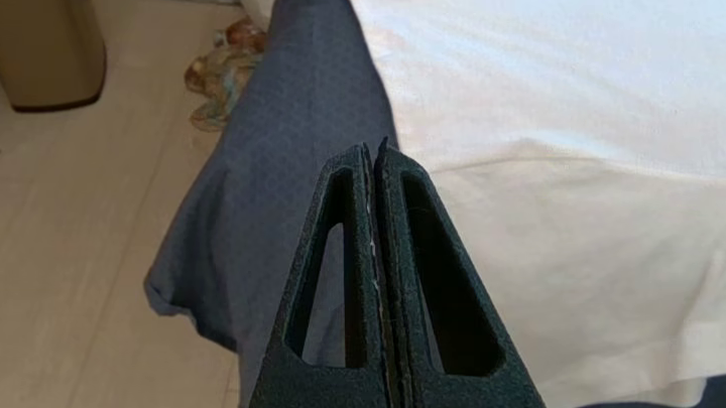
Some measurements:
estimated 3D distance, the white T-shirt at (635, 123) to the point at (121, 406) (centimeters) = 93.4
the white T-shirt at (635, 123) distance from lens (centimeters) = 37.5
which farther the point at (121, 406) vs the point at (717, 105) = point at (121, 406)
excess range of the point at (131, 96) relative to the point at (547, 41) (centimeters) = 101.4
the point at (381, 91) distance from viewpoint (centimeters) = 38.8
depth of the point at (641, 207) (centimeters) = 36.9
